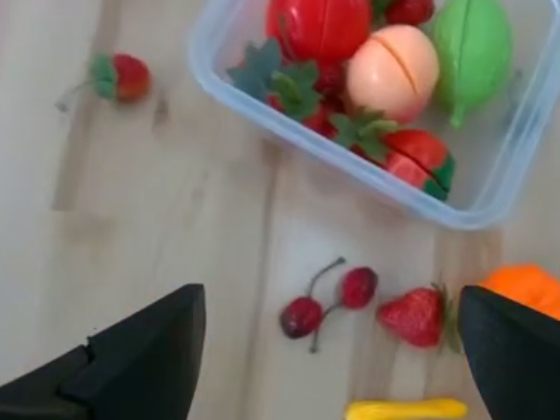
Input: If a hook dragged the peach-yellow ball horizontally until it lined up with the picture's centre, would it move right or left?
Output: left
Input: Does the right side of the frame lie nearer to the red strawberry at (410, 315) than the left side does?
Output: yes
